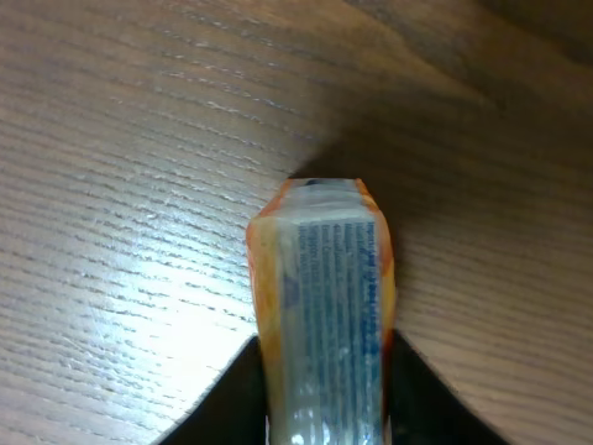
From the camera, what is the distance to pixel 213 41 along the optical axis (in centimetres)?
11.7

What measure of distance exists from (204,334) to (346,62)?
3.87 inches

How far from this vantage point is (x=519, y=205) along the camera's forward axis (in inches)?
4.86

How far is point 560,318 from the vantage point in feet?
0.430

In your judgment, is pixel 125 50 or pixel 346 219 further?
pixel 125 50

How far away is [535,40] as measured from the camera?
0.370ft

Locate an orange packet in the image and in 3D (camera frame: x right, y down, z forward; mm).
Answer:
(323,284), at (5, 11, 73)

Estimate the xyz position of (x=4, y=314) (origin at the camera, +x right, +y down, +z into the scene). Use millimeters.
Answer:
(-98, 31, 138)

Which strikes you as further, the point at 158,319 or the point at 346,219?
the point at 158,319

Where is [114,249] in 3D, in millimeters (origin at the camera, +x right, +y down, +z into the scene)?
(-58, 9, 132)

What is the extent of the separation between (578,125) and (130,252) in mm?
146

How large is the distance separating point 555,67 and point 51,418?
203 millimetres

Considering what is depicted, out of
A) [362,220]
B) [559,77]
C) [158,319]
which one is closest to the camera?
[362,220]

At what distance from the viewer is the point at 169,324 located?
13.7 cm

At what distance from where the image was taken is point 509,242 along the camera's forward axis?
0.126 meters

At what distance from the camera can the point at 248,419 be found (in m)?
0.070

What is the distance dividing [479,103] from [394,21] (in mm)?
35

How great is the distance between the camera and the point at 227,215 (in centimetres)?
12.8
